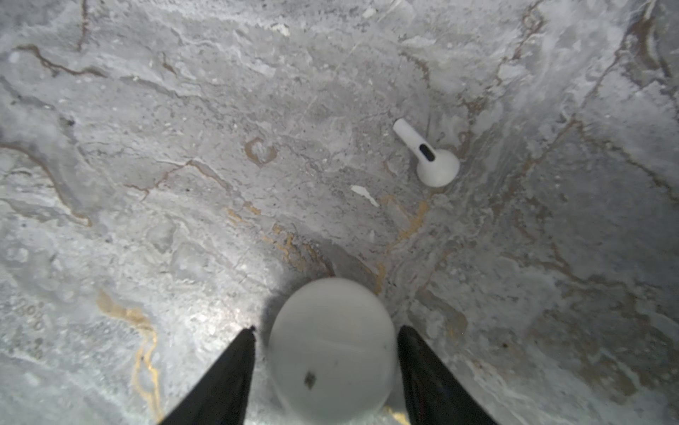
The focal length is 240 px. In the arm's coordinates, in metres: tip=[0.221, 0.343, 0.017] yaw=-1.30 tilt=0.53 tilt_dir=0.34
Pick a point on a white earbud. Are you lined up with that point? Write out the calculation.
White earbud: at (439, 164)
Spot straight below the gripper: (325, 330)
Error right in the image: about 0.045 m
Error up in the image: about 0.065 m
Image right, in the arm's axes = (cos(yaw), sin(yaw)) = (cos(-1.30), sin(-1.30)) = (0.267, -0.964)
Image up, in the arm's axes = (-sin(yaw), cos(yaw)) = (0.964, 0.267)
Move = error right * image right + error up * image up = 0.045 * (0.267, -0.964) + 0.065 * (0.964, 0.267) = (0.075, -0.026) m
Target = tip + move = (0.221, 0.343) + (0.075, -0.026) = (0.296, 0.317) m
Length of the move = sqrt(0.075^2 + (-0.026)^2) = 0.079 m
Lined up (within 0.02 m)? 0.079 >= 0.02, so no
